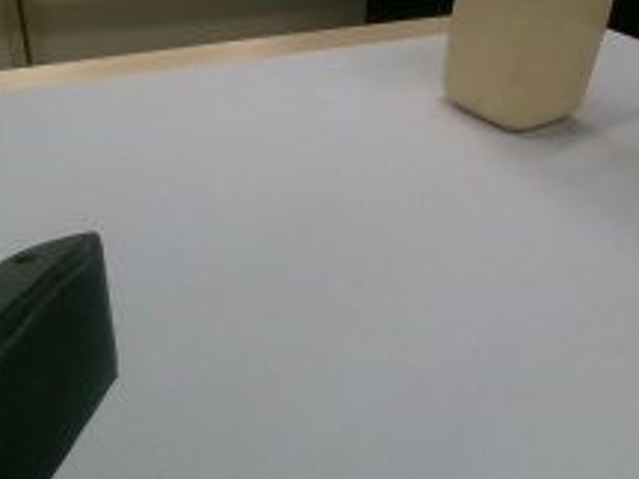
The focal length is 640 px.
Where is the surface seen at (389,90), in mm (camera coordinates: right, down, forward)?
(52, -111, 468)

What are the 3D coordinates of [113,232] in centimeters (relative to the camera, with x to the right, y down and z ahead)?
(-9.2, -0.4, 29.4)

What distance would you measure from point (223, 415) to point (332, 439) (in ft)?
0.120

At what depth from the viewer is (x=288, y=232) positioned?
0.999ft

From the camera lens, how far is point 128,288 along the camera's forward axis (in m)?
0.262

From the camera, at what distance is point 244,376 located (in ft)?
0.747

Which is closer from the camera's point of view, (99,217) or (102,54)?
(99,217)

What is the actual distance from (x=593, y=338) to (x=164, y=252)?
185 millimetres

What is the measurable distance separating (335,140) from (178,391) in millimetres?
211

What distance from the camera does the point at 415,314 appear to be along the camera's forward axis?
26.1 centimetres

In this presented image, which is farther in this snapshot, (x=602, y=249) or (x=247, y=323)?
(x=602, y=249)

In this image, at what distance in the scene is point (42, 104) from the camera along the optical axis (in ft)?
1.296

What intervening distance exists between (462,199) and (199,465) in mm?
205

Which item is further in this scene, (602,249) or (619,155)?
(619,155)

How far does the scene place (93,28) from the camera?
149.2cm

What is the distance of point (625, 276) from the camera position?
0.967 ft

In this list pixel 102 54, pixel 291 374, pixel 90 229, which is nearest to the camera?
pixel 291 374

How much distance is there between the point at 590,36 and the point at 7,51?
1352 millimetres

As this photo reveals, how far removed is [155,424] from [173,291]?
6.7cm

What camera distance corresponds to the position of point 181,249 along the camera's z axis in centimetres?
28.6

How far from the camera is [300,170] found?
13.97 inches

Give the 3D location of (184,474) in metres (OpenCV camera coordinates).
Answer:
(-0.040, 0.069, 0.194)

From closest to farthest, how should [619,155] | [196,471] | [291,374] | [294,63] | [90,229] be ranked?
1. [196,471]
2. [291,374]
3. [90,229]
4. [619,155]
5. [294,63]
